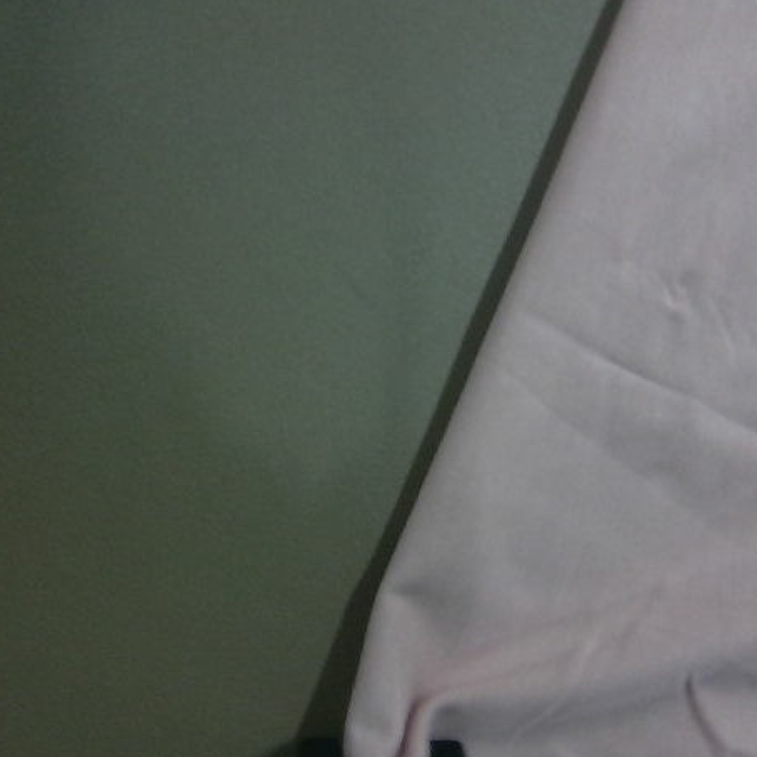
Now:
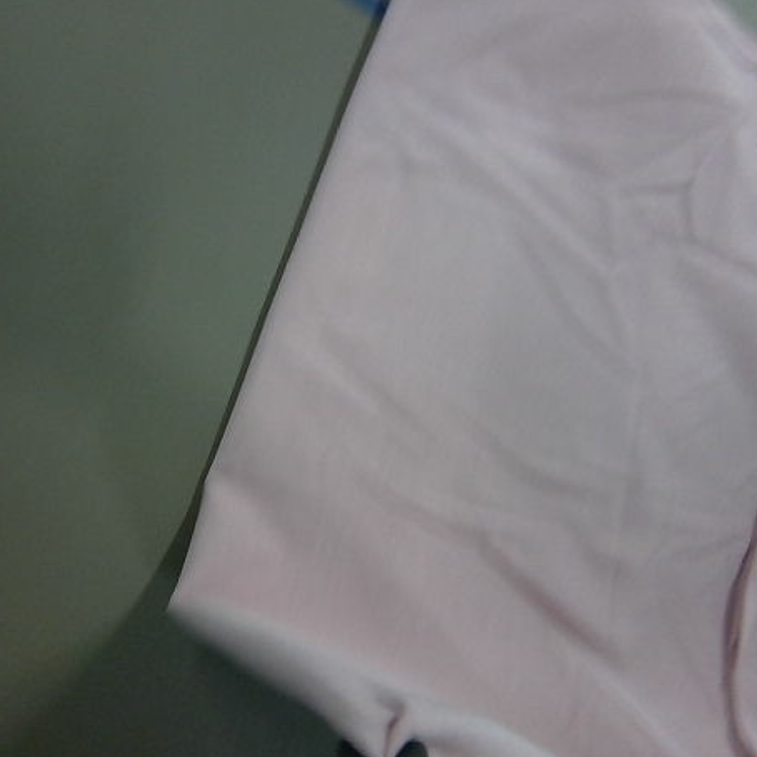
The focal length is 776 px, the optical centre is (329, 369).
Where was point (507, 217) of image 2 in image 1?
out of view
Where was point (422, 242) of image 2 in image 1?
out of view
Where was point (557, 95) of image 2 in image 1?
out of view
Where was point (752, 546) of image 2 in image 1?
out of view
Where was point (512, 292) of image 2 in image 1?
out of view
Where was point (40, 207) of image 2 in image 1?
out of view
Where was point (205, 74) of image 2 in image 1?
out of view
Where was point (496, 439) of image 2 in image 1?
out of view
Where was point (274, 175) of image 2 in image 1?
out of view
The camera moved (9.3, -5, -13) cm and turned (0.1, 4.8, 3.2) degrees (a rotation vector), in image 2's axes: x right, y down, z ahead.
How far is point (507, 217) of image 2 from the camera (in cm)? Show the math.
Match in image 1: out of view, so can't triangulate
Depth by eye ≈ 34.6 cm
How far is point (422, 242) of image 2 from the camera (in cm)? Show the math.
Match in image 1: out of view, so can't triangulate
Depth by eye ≈ 33.4 cm
